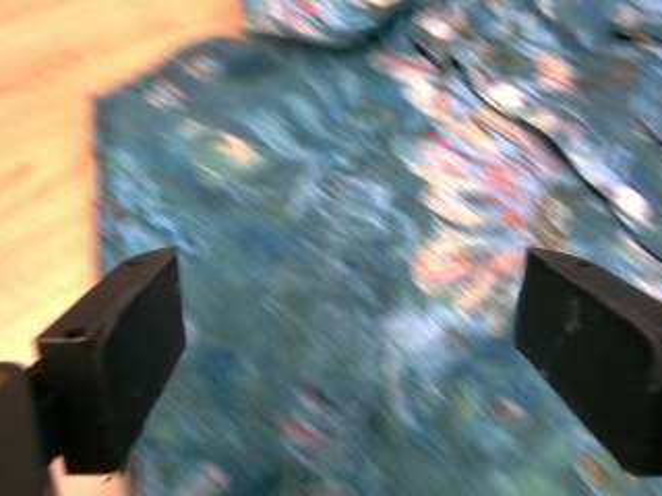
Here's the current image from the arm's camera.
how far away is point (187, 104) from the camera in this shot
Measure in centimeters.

Approx. 20.1 cm.

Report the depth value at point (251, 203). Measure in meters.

Approx. 0.178 m.

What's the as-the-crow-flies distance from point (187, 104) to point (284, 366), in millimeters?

Approx. 128 mm.

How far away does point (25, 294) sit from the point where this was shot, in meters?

Approx. 0.153 m.

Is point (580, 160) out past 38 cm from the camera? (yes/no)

No.

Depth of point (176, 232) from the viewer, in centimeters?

Approx. 16.9 cm.

